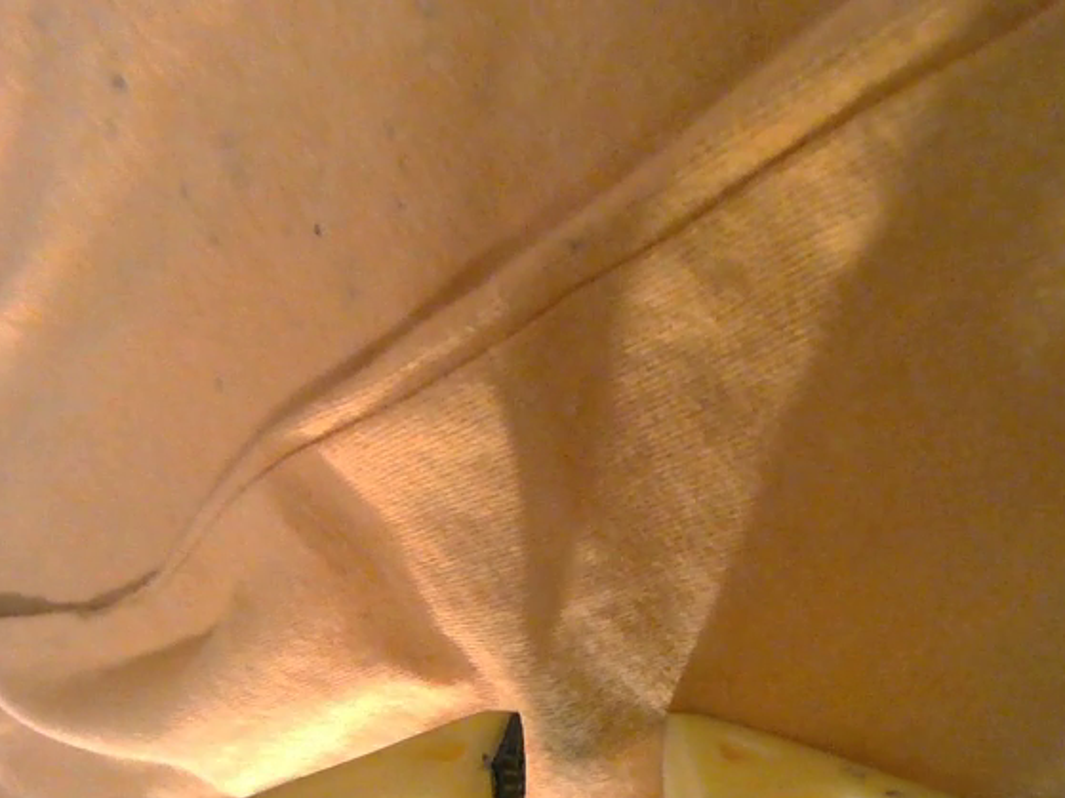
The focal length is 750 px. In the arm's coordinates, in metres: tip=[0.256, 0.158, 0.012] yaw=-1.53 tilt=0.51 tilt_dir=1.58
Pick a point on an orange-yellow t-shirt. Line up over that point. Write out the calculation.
Orange-yellow t-shirt: pixel (551, 286)
Where the gripper would land: (599, 744)
Error right in the image ≈ -0.007 m
Error up in the image ≈ 0.056 m
Image right, in the arm's axes = (cos(yaw), sin(yaw)) = (cos(-1.53), sin(-1.53)) = (0.041, -0.999)
Image up, in the arm's axes = (-sin(yaw), cos(yaw)) = (0.999, 0.041)
Move = error right × image right + error up × image up = -0.007 × (0.041, -0.999) + 0.056 × (0.999, 0.041) = (0.056, 0.009) m
Target = tip + move = (0.256, 0.158) + (0.056, 0.009) = (0.312, 0.167) m
Length of the move = √(0.056² + 0.009²) = 0.057 m
Lined up already (within 0.02 m)? 0.057 ≥ 0.02, so no
